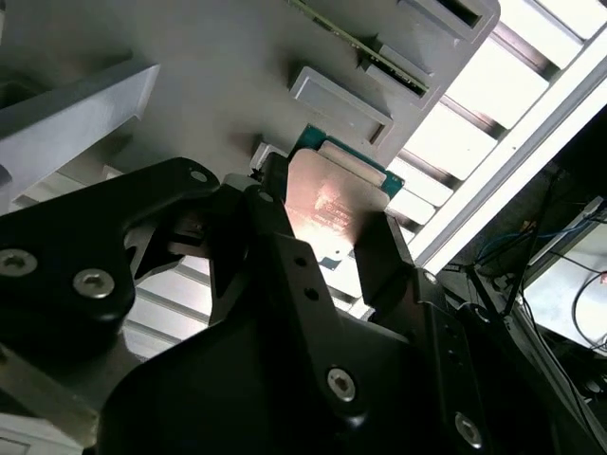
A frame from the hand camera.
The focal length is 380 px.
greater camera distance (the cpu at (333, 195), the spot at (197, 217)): cpu at (333, 195)
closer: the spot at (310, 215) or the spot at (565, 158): spot at (310, 215)
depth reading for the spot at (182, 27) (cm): 19.2
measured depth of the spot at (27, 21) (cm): 19.2
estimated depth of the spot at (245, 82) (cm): 20.6
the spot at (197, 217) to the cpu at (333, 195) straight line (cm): 6.0
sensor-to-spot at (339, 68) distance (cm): 20.0
